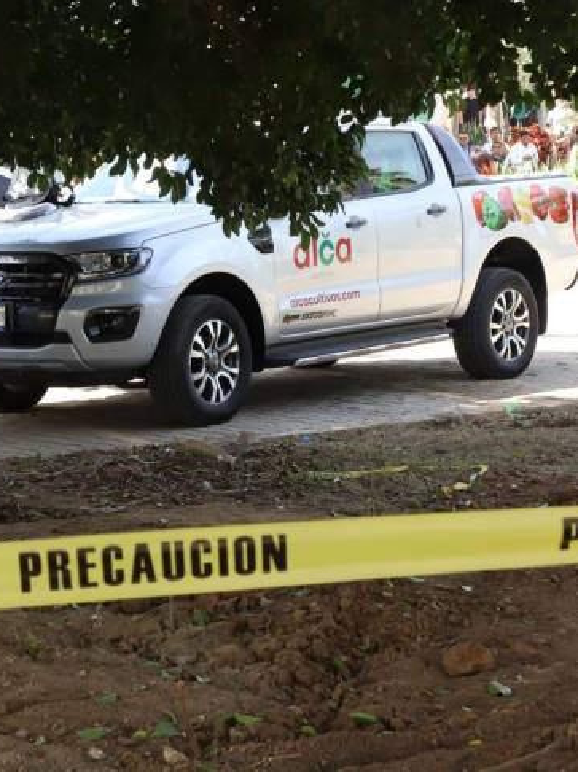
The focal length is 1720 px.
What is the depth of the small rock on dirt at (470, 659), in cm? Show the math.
Edges: (441, 664), (493, 653)
True size ≈ 16.3 cm
Size in pixels = √((493 − 441)² + (664 − 653)²) = 53 px
Distance from the camera = focal length × true size ÷ size in pixels = 1720 × 16.3 ÷ 53 = 529.0 cm
